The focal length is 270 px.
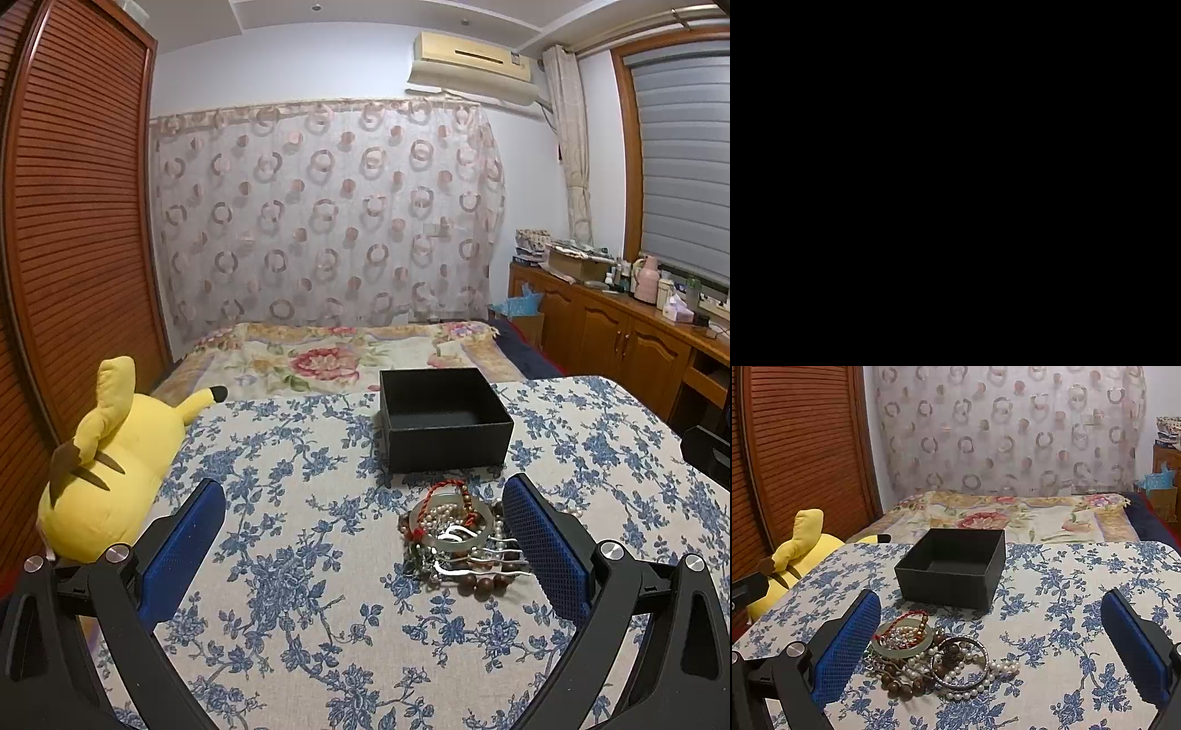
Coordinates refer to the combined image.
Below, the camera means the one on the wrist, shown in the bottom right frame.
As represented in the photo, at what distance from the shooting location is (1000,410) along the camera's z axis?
194.2 centimetres

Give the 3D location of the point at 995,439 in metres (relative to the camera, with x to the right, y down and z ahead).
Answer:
(0.305, -0.880, 2.060)

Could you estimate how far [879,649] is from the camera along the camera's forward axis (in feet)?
0.916

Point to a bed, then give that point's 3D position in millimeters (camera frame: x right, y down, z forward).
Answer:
(1014,515), at (288, -164, 1339)

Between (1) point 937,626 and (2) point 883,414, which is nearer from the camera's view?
(1) point 937,626

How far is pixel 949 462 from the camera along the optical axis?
7.343 feet

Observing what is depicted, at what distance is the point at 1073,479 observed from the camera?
6.703 ft

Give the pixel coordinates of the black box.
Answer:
(955,570)

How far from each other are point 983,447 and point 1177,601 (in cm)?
205.5

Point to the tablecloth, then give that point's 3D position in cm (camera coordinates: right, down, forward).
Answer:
(1079, 598), at (16.2, 7.1, 33.1)

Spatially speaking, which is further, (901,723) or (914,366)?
(914,366)

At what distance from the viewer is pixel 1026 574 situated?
0.403 meters

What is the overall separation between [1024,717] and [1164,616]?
0.700ft

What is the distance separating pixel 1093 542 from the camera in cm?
99.1

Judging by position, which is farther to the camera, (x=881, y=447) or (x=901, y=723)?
(x=881, y=447)

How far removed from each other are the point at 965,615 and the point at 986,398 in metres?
2.043

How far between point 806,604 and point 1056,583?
405 mm

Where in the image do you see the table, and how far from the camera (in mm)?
(1079,726), 182 mm

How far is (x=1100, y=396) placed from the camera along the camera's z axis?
165.3 cm

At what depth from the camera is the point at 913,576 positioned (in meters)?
0.357

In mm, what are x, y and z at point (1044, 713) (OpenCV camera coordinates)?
(74, 154, 204)
